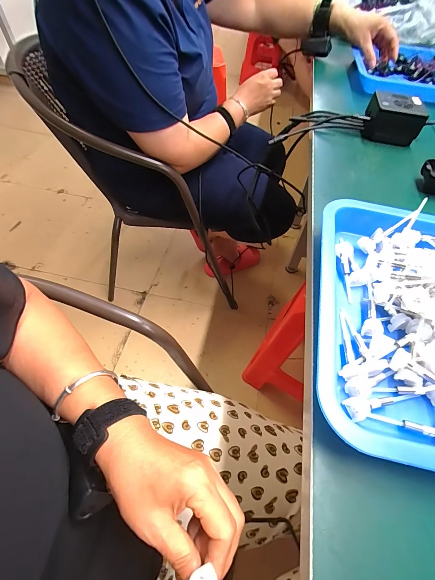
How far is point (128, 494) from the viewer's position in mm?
205

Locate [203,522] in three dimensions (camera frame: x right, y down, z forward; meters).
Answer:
(-0.010, 0.168, 0.195)

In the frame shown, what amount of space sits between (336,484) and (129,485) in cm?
15.1

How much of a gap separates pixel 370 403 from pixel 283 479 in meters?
0.26

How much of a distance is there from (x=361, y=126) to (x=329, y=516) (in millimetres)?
556

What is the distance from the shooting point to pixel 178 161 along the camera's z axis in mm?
643

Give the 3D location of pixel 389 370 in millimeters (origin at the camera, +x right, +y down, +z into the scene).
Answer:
(142, 67, 224)

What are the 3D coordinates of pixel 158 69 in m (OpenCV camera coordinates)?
(-0.107, -0.403, 0.524)

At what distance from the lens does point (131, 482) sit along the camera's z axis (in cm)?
20.8

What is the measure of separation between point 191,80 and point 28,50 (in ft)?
1.48

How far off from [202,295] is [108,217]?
0.65 metres

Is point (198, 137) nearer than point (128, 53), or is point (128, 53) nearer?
point (128, 53)

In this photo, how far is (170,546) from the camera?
19.8 centimetres

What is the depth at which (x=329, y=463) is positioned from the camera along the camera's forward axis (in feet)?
0.63

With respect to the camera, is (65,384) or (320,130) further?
(320,130)

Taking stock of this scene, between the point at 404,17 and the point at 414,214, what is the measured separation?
798 millimetres

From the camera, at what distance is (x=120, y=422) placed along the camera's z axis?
239 mm

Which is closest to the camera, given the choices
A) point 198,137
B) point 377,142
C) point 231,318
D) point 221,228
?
point 377,142

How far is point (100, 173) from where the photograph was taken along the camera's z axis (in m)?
0.78

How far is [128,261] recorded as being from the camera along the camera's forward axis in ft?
4.24

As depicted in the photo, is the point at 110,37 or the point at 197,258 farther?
the point at 197,258

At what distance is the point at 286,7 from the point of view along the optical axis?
78.2cm

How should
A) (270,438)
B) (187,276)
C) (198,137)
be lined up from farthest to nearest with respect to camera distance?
1. (187,276)
2. (198,137)
3. (270,438)
